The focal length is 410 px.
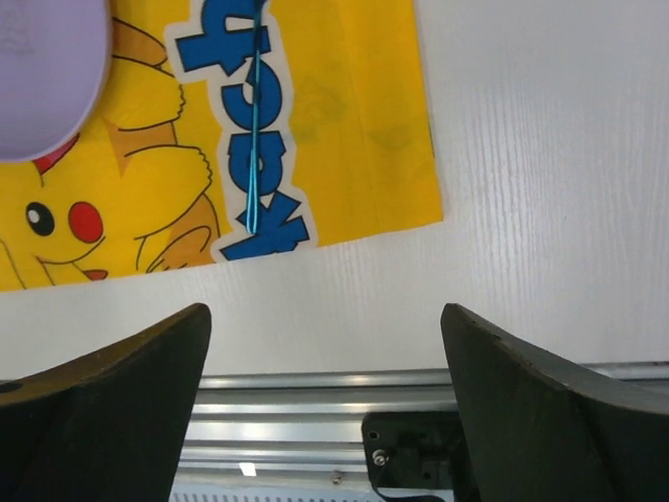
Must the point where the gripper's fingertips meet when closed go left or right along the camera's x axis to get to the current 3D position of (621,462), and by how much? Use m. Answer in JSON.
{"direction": "right", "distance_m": 0.045}

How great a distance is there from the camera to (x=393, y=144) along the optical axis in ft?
0.899

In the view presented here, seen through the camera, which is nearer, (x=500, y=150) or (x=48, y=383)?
(x=48, y=383)

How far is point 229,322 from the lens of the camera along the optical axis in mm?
340

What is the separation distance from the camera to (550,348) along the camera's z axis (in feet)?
0.976

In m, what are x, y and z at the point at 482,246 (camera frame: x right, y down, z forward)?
(0.103, -0.006, 0.284)

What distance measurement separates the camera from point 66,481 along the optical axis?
0.224ft

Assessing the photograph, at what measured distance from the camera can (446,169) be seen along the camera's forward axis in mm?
273

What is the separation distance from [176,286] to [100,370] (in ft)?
0.882

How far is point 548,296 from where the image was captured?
0.286m

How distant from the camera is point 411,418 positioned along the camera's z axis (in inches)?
13.05

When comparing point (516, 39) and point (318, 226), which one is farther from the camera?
point (318, 226)

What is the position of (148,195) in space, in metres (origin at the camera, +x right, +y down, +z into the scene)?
(-0.144, -0.046, 0.318)

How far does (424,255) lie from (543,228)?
0.263 feet

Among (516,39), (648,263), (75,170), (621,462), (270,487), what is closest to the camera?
(621,462)

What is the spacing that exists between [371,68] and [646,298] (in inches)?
9.46

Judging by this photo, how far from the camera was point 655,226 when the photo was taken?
0.260 m

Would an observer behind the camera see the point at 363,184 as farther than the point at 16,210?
No

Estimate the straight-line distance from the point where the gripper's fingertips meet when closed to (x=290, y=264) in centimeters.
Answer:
16.8

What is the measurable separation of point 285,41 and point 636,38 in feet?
0.685

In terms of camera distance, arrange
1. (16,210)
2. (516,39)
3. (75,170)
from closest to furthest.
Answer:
(516,39) < (75,170) < (16,210)

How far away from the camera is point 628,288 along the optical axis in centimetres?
27.5

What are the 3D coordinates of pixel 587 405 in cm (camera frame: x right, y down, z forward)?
(4.1, 2.4, 6.5)

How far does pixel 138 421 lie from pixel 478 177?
0.800 feet

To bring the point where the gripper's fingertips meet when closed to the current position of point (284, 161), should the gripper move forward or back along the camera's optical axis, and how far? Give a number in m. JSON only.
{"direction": "forward", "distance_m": 0.141}

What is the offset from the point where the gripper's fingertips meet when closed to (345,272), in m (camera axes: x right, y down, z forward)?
(0.012, -0.007, 0.159)

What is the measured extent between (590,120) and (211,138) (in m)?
0.250
